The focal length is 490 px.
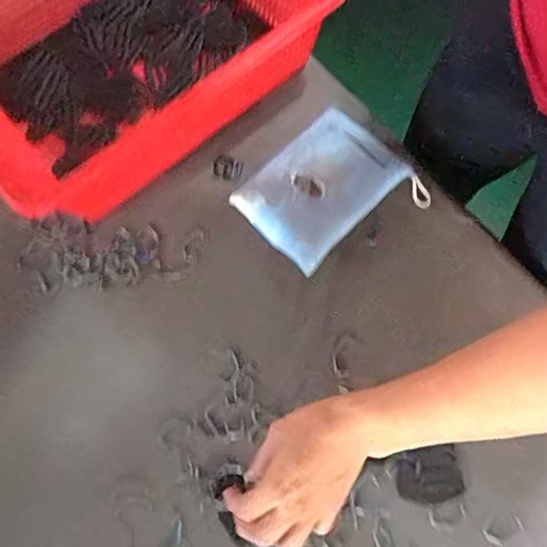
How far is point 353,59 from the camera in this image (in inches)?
22.97

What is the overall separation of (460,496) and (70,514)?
0.35 meters

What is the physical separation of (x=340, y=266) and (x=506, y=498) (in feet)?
0.84

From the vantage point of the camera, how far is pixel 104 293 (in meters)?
0.53

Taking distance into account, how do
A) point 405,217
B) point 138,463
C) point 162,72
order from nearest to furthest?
point 138,463, point 405,217, point 162,72

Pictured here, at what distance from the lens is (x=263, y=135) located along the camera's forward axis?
1.862ft

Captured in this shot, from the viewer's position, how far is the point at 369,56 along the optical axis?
0.59 metres

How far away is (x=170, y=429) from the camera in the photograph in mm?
485

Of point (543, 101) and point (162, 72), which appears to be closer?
point (543, 101)

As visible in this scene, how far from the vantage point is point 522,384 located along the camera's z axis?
0.928 feet

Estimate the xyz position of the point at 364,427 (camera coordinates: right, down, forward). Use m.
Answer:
(0.062, 0.102, 0.344)

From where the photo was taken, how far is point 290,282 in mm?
522

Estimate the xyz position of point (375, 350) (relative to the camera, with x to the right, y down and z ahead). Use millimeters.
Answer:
(103, 75, 500)

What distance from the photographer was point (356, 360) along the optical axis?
1.632ft

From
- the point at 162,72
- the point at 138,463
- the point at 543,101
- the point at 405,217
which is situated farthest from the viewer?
the point at 162,72

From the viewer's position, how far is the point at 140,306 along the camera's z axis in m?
0.52

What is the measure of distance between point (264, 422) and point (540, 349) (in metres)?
0.27

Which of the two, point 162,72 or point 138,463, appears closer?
point 138,463

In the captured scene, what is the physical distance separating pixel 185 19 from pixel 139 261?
32.4 cm

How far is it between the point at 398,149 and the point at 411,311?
0.18 meters

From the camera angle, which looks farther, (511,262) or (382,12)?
(382,12)

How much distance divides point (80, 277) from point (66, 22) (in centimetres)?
32.7

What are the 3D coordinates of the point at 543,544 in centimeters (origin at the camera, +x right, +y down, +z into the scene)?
(23.5, 23.3, 44.8)
